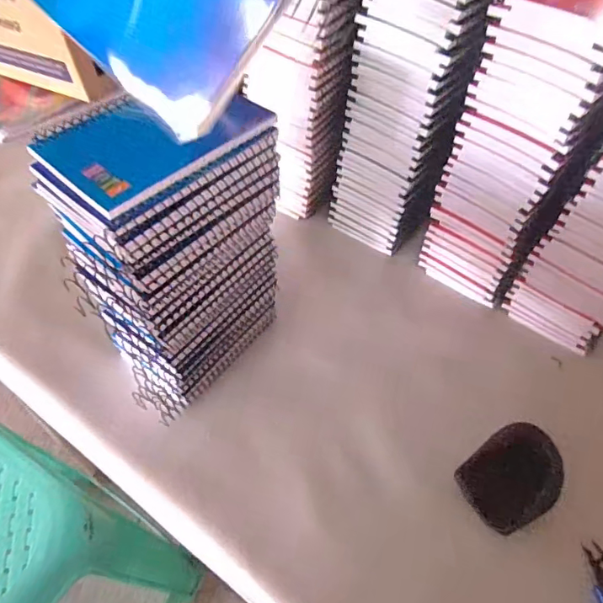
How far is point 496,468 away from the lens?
1.317 ft

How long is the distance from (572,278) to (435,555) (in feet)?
0.894

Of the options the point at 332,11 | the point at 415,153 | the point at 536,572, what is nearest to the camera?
the point at 536,572

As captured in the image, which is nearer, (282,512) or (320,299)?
(282,512)

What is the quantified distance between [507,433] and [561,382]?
9.6 centimetres

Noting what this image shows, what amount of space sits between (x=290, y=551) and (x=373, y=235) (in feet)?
1.105

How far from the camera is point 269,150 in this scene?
0.331 metres

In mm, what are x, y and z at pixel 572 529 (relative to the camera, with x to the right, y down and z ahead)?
(213, 179, 387)

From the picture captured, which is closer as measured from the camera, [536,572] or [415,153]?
[536,572]

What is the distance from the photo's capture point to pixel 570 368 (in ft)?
1.580

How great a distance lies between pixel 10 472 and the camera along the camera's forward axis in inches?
24.97

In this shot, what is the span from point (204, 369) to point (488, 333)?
11.30 inches

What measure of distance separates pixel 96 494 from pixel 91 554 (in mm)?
73

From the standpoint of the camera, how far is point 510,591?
14.13 inches

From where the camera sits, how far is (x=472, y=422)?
1.412 ft

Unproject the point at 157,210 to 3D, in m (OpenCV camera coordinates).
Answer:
(-0.082, -0.052, 0.280)

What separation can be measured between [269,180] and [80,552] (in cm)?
54.7

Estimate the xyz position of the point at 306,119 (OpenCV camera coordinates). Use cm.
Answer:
(0.5, -18.1, 48.9)

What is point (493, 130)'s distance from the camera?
16.14 inches

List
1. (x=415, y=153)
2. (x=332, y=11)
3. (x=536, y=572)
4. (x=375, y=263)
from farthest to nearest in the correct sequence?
(x=375, y=263)
(x=415, y=153)
(x=332, y=11)
(x=536, y=572)

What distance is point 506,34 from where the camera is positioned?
36.1 cm

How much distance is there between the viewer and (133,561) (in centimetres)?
73.6

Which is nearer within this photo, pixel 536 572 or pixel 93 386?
pixel 536 572
